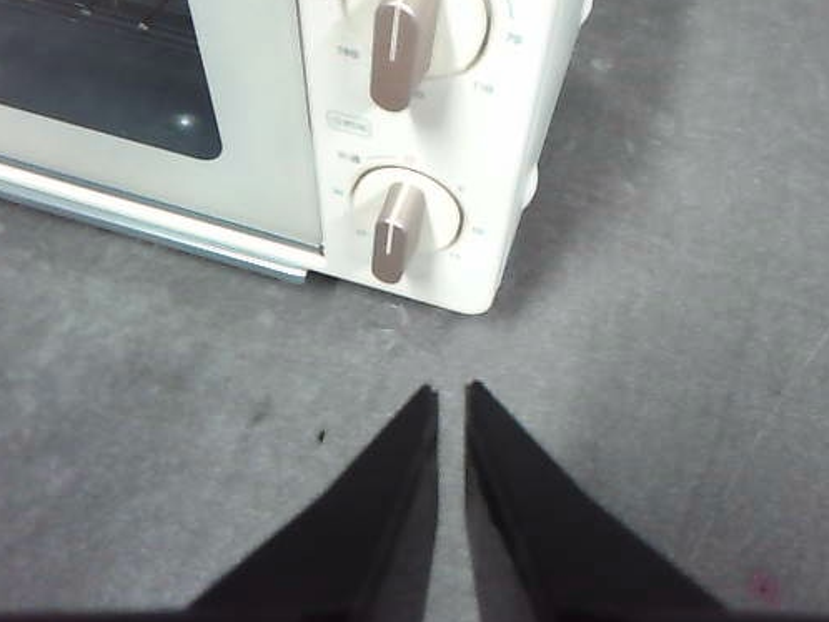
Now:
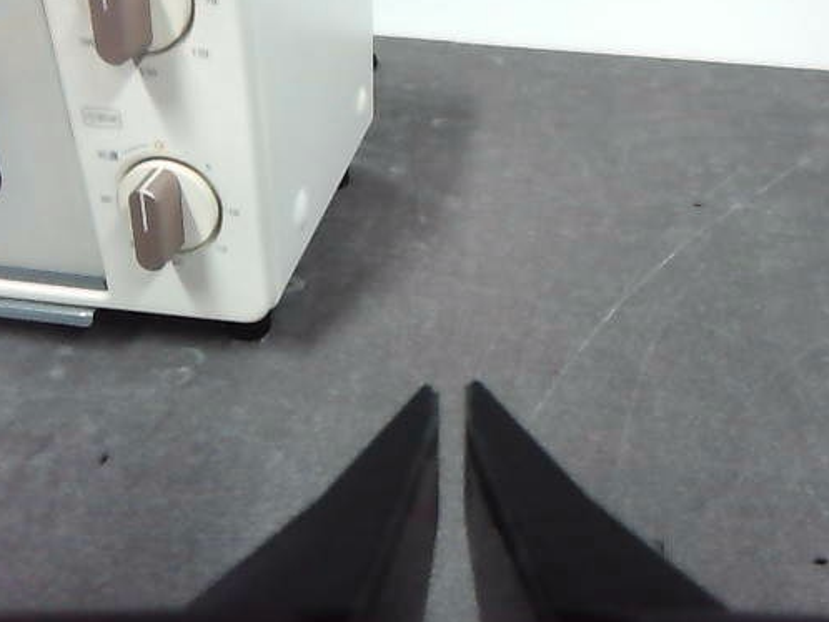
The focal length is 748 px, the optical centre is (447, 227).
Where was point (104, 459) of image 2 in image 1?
[320, 437]
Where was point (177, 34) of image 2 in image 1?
[460, 65]
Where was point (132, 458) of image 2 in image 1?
[348, 440]
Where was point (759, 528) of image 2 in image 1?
out of view
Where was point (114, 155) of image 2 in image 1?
[355, 158]
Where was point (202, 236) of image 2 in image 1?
[437, 245]
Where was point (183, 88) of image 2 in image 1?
[452, 116]
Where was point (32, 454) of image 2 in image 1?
[253, 422]
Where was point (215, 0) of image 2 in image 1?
[519, 40]
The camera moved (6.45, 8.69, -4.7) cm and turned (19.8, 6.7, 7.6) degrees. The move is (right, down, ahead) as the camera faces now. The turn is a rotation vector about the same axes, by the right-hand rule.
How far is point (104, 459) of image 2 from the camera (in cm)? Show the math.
Same point in image 1: (320, 437)
Lens distortion: small
Corrected for the turn = (320, 437) rotated by (-19.8, -6.7, -7.6) degrees = (249, 798)
Parallax in y = 798 − 459 = 339 px
Pixels from centre = 798 − 227 = 571 px
Depth = (focal length × move down − pixels from centre × move ahead) ÷ parallax = (748 × 8.69 − 571 × (-4.7)) ÷ 339 = (6500.12 − (-2683.7)) ÷ 339 = 9183.82 ÷ 339 = 27.1 cm
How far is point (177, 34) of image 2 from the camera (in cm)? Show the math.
Same point in image 1: (460, 65)
Lens distortion: small
Corrected for the turn = (460, 65) rotated by (-19.8, -6.7, -7.6) degrees = (368, 331)
Parallax in y = 331 − 34 = 297 px
Pixels from centre = 331 − 227 = 104 px
Depth = (focal length × move down − pixels from centre × move ahead) ÷ parallax = (748 × 8.69 − 104 × (-4.7)) ÷ 297 = (6500.12 − (-488.8)) ÷ 297 = 6988.92 ÷ 297 = 23.5 cm
